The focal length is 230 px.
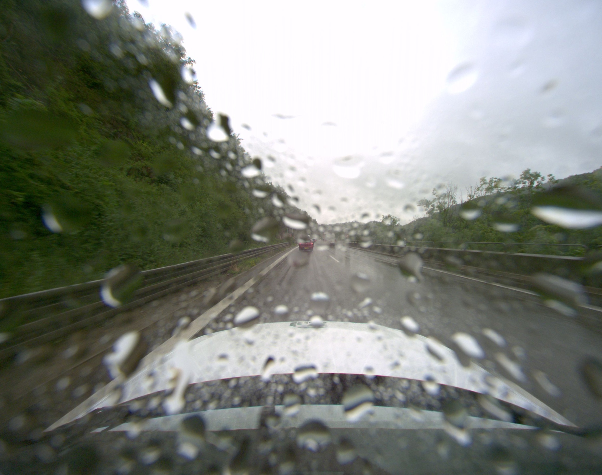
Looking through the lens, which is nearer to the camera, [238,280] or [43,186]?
[43,186]

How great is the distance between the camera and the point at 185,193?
12.6 meters

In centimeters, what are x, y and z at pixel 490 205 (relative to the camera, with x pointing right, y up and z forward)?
(1990, 330, 2425)

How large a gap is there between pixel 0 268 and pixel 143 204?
180 inches

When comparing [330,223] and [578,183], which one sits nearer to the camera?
[578,183]

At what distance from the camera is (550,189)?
19882mm

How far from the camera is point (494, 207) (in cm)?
2393

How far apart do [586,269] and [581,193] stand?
52.3ft

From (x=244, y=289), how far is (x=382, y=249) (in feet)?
62.9

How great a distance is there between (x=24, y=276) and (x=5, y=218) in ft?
5.25

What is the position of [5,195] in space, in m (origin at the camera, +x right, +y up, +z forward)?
(-6.11, 0.82, 4.59)

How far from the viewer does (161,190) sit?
10.4m

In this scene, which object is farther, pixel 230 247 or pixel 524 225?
pixel 524 225

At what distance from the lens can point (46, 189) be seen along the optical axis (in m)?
5.03

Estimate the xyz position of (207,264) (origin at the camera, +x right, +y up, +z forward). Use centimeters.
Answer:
(-324, -91, 743)

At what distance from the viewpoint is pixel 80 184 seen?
614 centimetres

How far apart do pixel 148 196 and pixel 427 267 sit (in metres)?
12.9

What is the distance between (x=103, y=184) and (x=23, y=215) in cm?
192

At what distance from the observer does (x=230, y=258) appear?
31.8 ft

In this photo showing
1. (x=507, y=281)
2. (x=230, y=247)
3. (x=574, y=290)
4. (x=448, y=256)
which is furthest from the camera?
(x=230, y=247)

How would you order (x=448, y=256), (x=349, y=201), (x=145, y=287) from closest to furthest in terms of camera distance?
(x=145, y=287)
(x=448, y=256)
(x=349, y=201)

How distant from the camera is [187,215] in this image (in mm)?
10339

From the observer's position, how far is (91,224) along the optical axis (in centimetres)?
588
